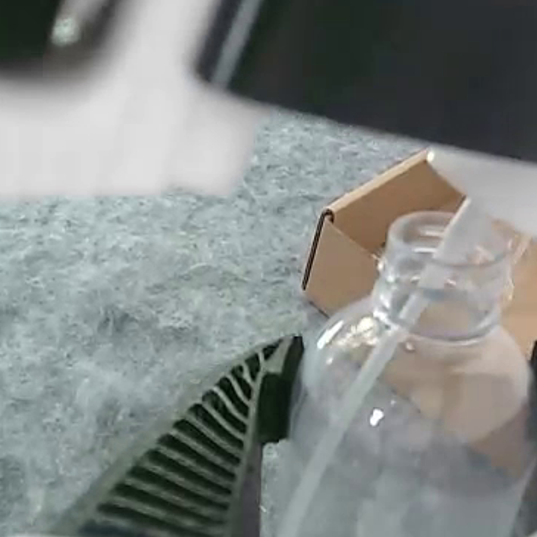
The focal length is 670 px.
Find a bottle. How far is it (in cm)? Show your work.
Location: (421, 487)
Endpoints: (296, 385), (530, 407)
Size in pixels = sqrt((530 - 296)^2 + (407 - 385)^2) = 235 px
Actual size ≈ 3.9 cm
Distance from the camera = focal length * actual size / size in pixels = 670 * 3.9 / 235 = 11.1 cm
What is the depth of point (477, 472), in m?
0.105
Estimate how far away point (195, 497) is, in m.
0.087
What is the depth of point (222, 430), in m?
0.100
